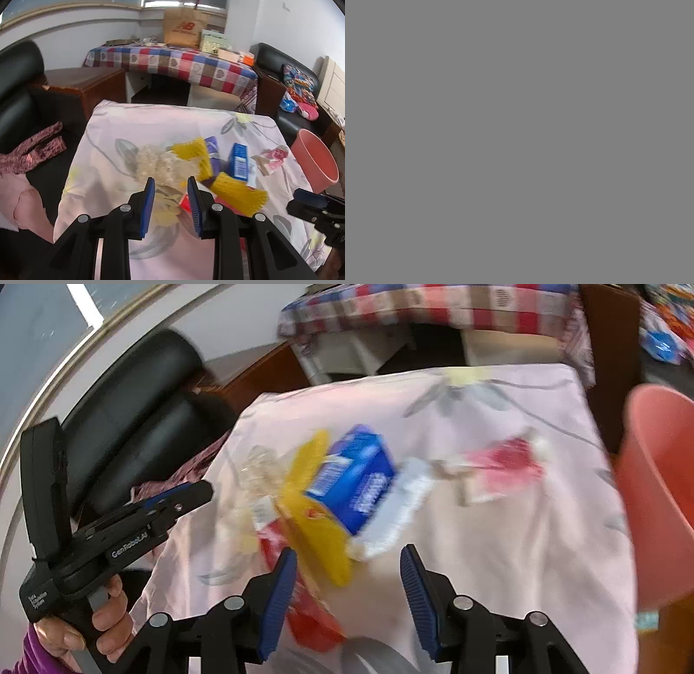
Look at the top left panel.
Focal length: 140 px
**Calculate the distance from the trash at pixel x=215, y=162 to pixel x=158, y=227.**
13.3 cm

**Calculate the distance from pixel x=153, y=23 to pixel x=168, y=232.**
198.2 cm

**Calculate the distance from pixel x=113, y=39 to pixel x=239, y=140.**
153.8 cm

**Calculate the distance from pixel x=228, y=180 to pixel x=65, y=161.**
42.1 cm

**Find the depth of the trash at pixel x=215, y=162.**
22.5 cm

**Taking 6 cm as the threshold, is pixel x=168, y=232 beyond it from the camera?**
Yes

